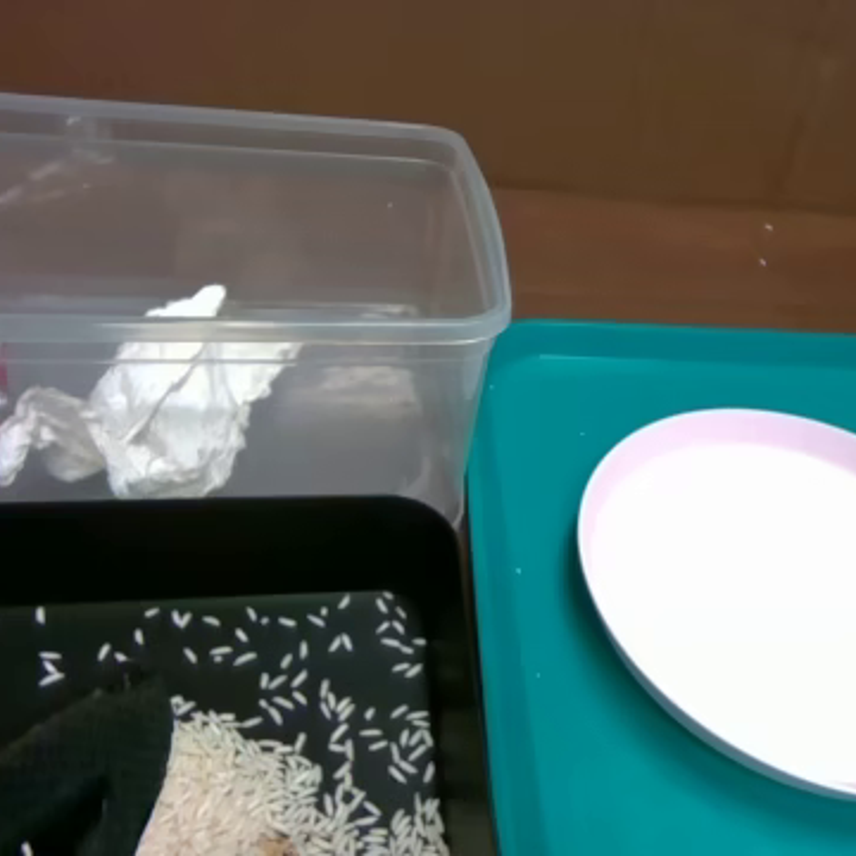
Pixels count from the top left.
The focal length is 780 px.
The left/right gap between the gripper fingers and the black tray seen at <108, 559> measures 5.7 inches left.
The left/right displacement of the white tissue seen at <155, 426> relative to the tool tip is 5.1 inches left.
To reach the round plate seen at <802, 574>, the hand has to go right.
